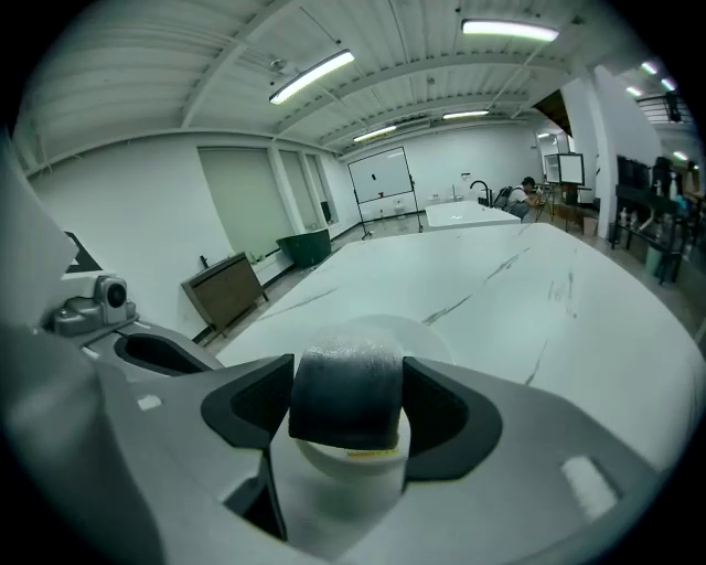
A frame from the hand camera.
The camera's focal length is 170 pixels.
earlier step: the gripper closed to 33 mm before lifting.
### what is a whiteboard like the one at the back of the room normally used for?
writing and drawing notes

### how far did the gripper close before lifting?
it closed to 33 mm before lifting.

### Assess if the spot at column 431, row 336 is at a larger distance from the camera than the point at column 425, row 167. Yes or no?
No.

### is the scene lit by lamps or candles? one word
lamps

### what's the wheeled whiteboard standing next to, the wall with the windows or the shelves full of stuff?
it's standing near the wall with the windows.

